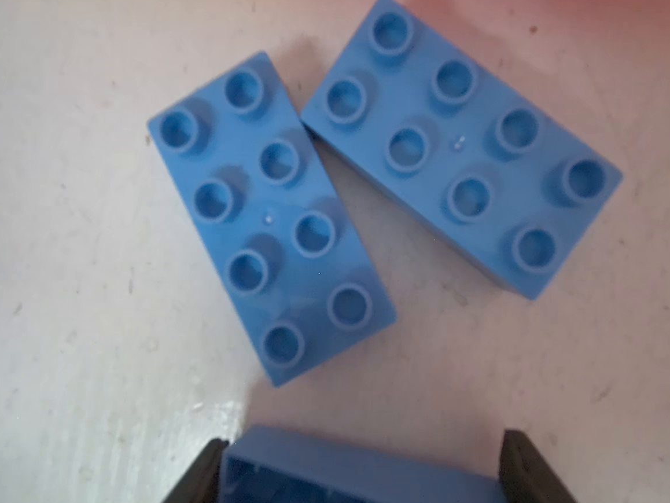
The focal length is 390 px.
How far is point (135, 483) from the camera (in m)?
0.107
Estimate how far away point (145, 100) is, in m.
0.107
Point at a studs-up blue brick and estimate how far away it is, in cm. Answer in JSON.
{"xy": [301, 283], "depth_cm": 8.5}
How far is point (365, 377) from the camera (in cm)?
10.4
